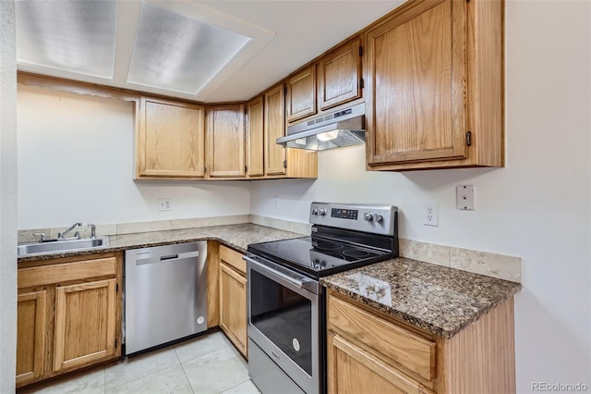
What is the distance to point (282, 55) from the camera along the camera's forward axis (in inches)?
69.5

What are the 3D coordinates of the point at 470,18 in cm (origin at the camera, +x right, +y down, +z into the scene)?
(65, -66, 103)

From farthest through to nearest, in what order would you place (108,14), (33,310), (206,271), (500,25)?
(206,271), (33,310), (108,14), (500,25)

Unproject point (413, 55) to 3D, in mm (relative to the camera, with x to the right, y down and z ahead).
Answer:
(517, -622, 1213)

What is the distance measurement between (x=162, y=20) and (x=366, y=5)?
1030 millimetres

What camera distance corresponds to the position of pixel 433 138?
3.77ft

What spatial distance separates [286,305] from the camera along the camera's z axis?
1.50m

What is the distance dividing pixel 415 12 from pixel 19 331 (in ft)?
9.13

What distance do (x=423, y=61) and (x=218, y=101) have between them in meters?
1.97

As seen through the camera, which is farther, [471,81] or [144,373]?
[144,373]

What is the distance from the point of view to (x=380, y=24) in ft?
4.49

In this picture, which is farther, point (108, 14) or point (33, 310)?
point (33, 310)

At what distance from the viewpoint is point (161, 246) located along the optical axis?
2.12 m

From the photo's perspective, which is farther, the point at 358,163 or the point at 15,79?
the point at 358,163

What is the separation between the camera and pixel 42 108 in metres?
2.16

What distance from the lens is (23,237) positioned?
2088 millimetres

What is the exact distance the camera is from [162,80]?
2195 millimetres

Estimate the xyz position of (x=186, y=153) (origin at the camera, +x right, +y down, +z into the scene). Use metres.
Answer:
(-1.02, -0.40, 2.58)

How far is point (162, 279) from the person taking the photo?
6.97 feet

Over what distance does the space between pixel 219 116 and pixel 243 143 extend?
360 mm

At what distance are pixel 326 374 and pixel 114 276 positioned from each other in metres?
1.61

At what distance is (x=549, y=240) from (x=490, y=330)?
1.38 ft

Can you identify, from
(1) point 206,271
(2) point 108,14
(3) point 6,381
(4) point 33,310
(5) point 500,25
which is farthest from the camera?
(1) point 206,271
